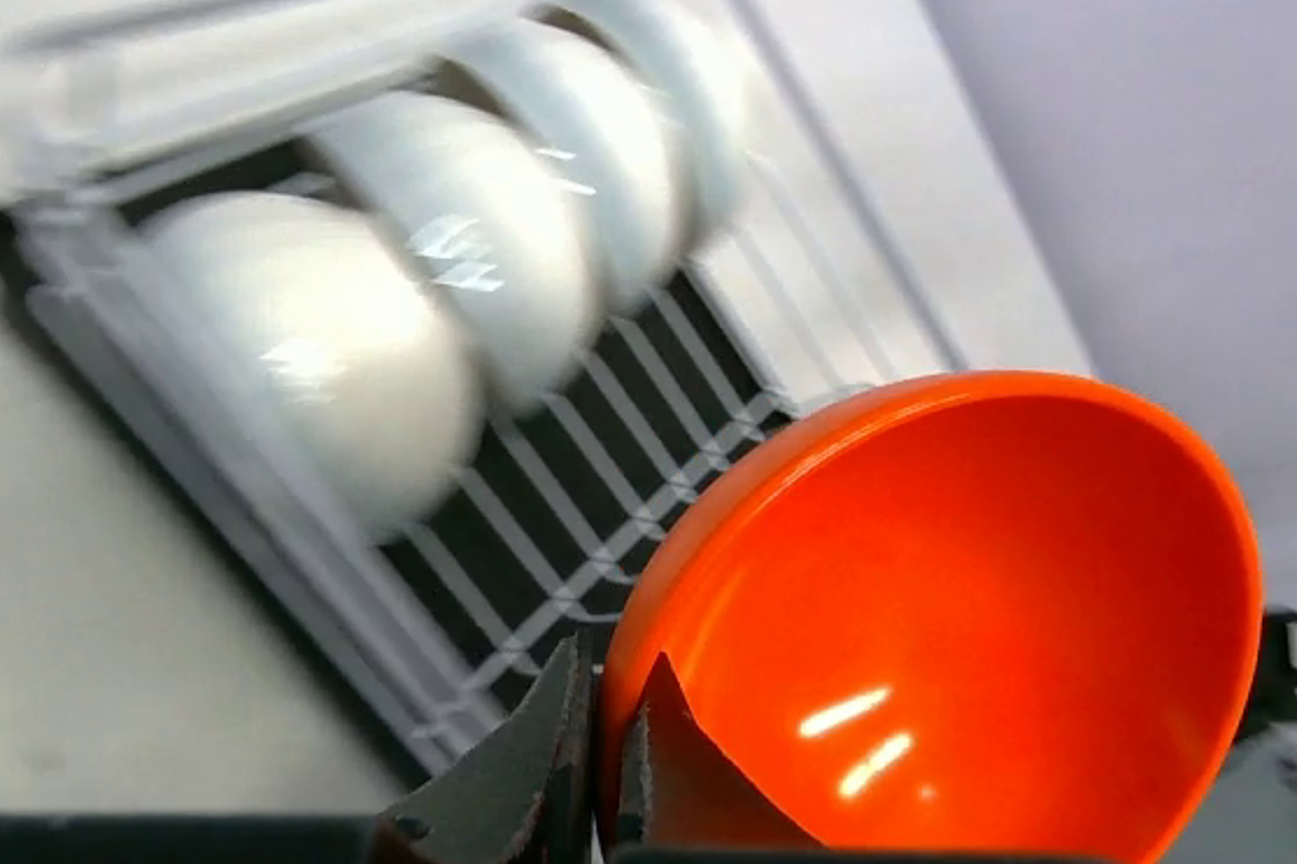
Query: Check the length of the white bowl at (338, 341). A rough figure will do. Say it as you would aloud.
Result: ten centimetres
Query: From this vantage point, how far off is the white bowl at (338, 341)? A rough figure will do. Say it as you would aloud.
Result: twenty-five centimetres
